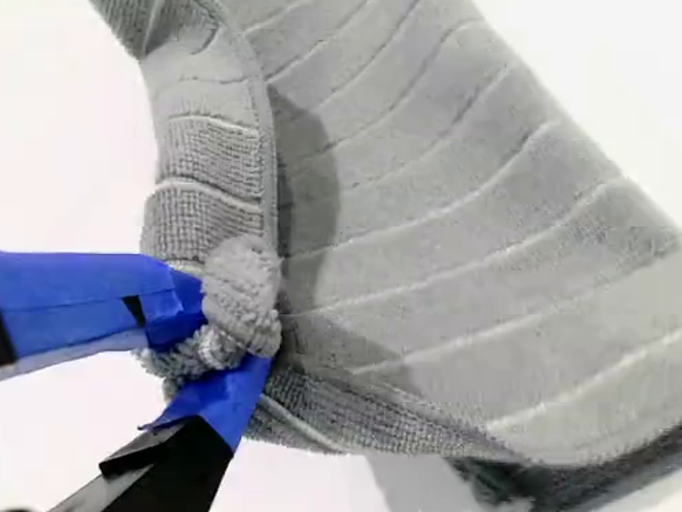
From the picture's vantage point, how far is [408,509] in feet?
0.67

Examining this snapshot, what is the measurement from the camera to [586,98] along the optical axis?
0.618ft

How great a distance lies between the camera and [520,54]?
7.99 inches

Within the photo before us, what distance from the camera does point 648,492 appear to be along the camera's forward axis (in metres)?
0.16

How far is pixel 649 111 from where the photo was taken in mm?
176

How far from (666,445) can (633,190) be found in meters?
0.07

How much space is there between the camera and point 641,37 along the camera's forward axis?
182 mm

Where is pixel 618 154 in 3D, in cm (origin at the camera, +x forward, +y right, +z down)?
(17.8, 7.7, -2.8)

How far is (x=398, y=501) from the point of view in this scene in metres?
0.21

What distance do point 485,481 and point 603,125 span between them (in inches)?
4.28

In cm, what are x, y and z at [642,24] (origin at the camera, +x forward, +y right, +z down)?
(18.2, 8.5, -6.6)

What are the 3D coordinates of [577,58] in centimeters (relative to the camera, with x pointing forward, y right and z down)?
(19.3, 7.1, -6.0)

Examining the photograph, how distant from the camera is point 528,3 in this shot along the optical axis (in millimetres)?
207

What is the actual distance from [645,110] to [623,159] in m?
0.01

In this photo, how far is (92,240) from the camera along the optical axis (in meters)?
0.39
